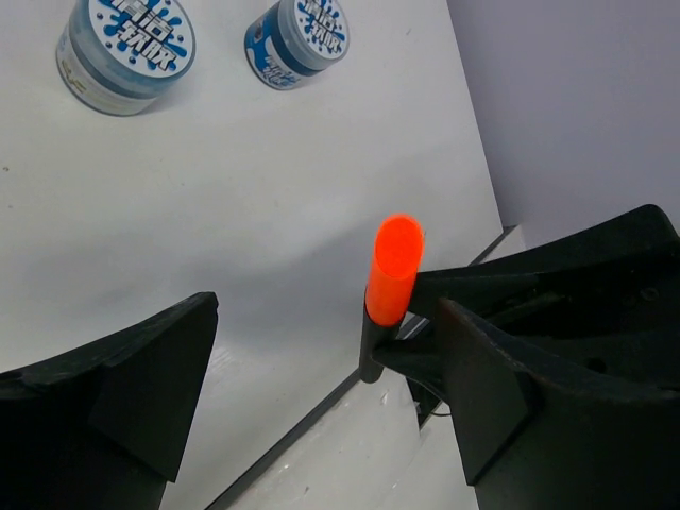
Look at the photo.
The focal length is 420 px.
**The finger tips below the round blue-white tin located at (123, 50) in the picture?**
Yes

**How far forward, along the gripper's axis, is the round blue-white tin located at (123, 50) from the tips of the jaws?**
Around 153 mm

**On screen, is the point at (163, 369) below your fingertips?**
Yes

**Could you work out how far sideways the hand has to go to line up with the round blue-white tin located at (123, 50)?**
116 mm left

